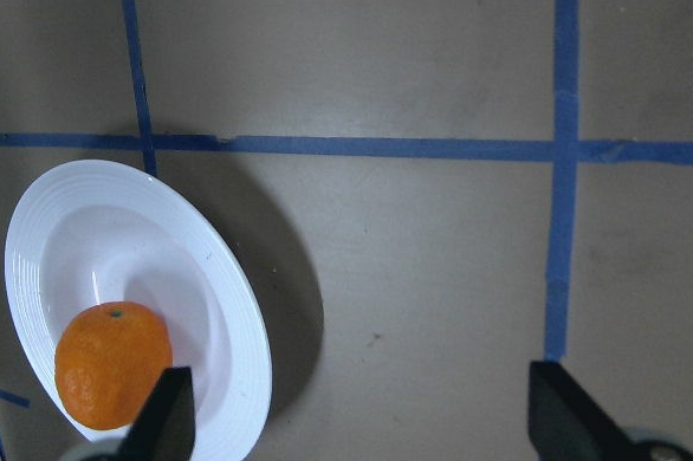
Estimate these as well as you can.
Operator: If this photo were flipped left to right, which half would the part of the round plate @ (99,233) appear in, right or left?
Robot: right
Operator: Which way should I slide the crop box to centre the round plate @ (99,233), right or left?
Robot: left
